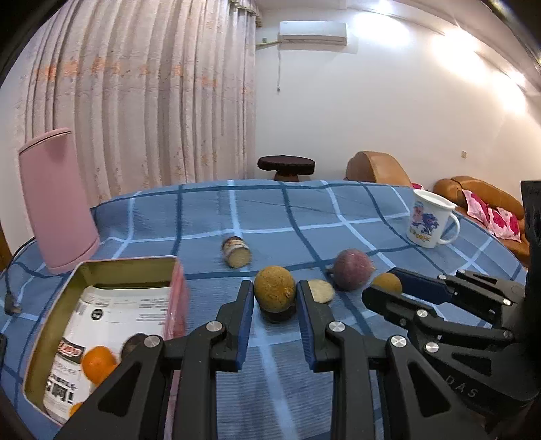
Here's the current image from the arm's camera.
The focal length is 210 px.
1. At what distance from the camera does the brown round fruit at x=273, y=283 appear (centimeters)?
The depth of the brown round fruit at x=273, y=283 is 11.1 cm.
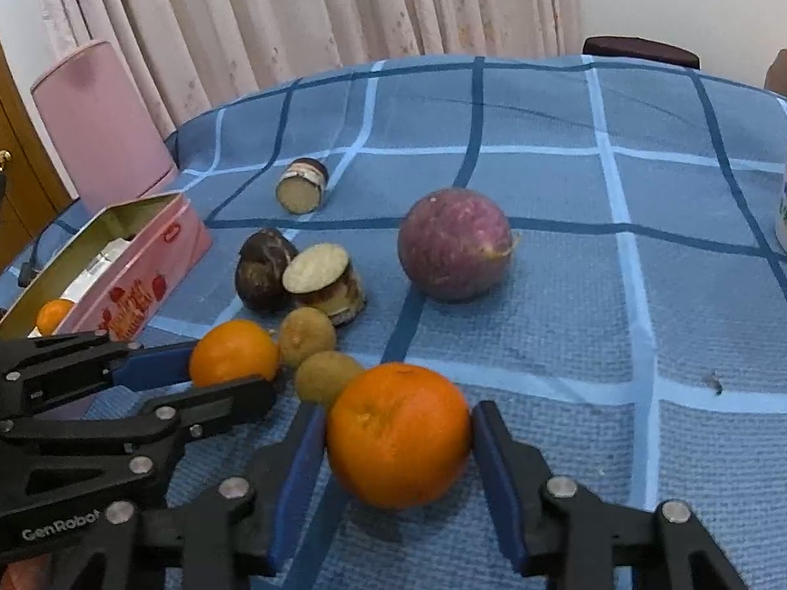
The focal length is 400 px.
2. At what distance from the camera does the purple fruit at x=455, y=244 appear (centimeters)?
The depth of the purple fruit at x=455, y=244 is 15.6 cm.
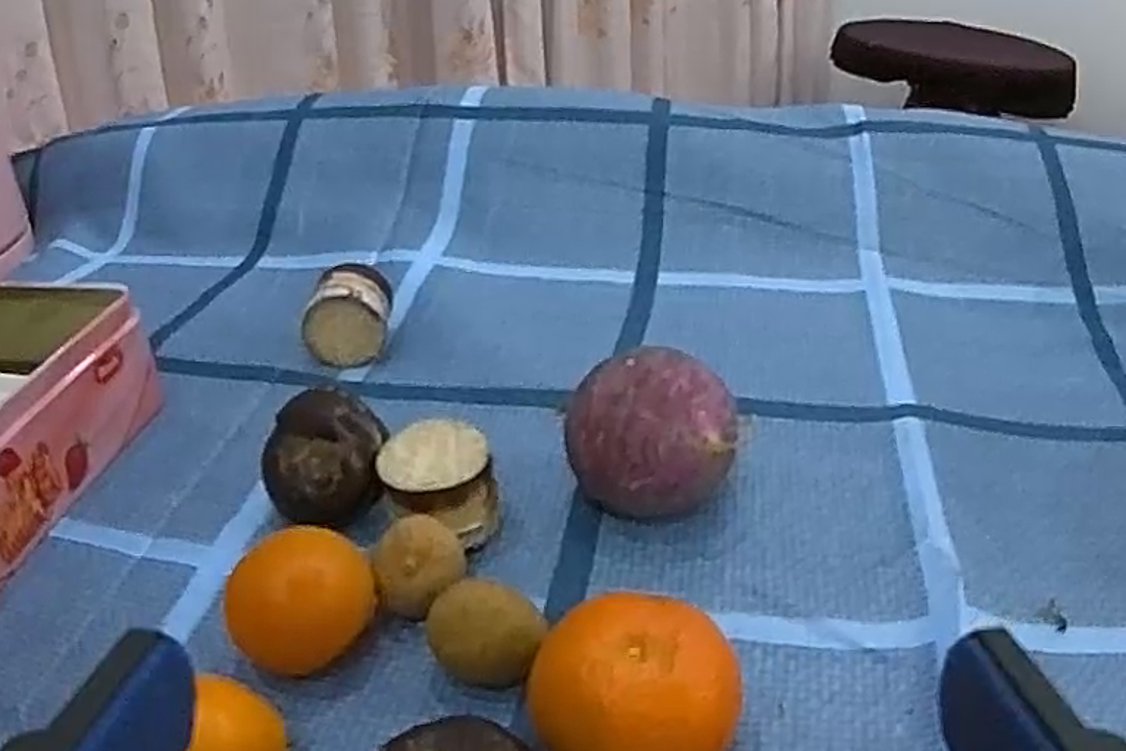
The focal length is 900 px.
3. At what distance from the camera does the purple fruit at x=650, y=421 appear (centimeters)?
The depth of the purple fruit at x=650, y=421 is 24.5 cm.
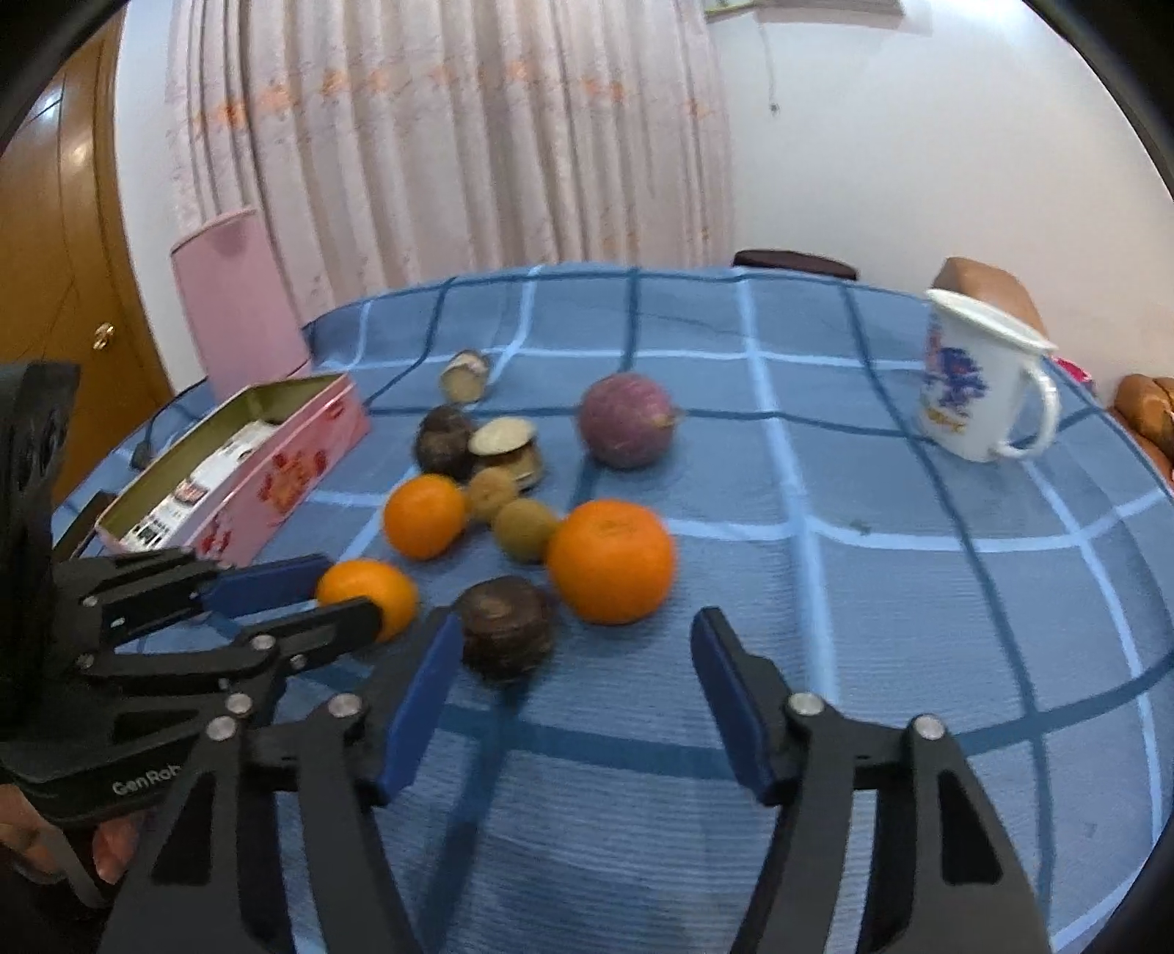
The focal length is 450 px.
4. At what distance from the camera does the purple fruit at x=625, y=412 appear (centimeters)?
The depth of the purple fruit at x=625, y=412 is 20.9 cm.
